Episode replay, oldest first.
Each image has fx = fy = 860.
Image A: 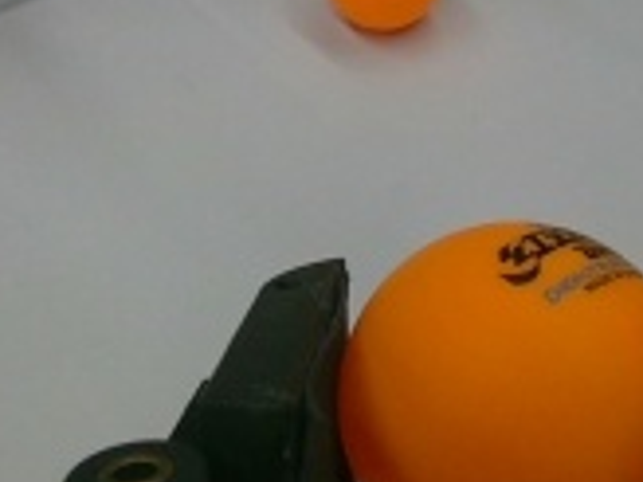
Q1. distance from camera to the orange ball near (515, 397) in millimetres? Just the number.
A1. 64

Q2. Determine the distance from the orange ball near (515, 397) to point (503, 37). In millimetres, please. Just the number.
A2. 244

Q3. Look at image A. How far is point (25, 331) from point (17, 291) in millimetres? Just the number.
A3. 13

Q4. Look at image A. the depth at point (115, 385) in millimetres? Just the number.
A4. 216

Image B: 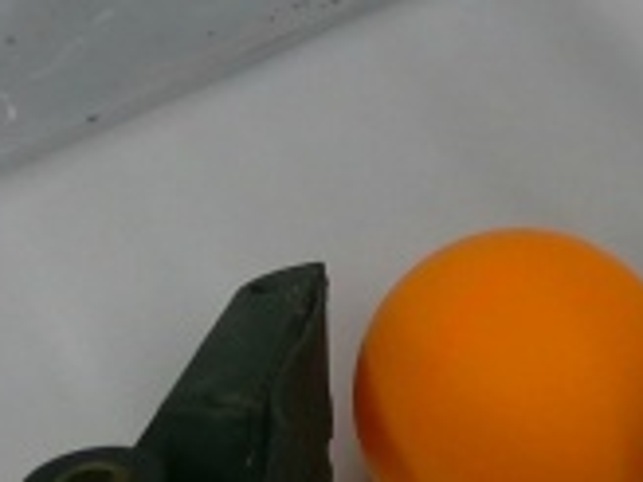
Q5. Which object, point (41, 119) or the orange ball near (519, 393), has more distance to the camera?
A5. point (41, 119)

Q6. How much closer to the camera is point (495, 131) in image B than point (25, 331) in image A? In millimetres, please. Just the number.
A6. 85

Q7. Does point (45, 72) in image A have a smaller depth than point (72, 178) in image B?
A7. no

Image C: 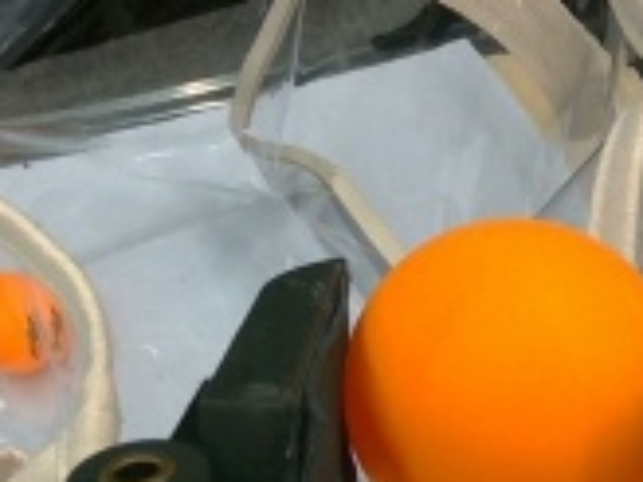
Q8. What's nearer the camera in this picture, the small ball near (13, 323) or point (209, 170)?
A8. small ball near (13, 323)

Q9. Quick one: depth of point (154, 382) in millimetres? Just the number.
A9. 350

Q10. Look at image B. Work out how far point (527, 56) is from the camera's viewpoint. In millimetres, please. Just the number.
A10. 150

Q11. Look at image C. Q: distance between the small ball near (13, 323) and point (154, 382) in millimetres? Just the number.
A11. 57

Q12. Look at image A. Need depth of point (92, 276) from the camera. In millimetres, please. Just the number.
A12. 237

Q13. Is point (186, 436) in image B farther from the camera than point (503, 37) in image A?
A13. no

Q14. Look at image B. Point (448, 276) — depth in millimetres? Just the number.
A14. 84

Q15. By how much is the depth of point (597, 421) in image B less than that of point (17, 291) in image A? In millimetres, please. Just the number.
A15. 159

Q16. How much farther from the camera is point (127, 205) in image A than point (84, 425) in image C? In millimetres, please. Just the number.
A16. 131

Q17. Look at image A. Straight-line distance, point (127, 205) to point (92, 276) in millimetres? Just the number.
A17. 25

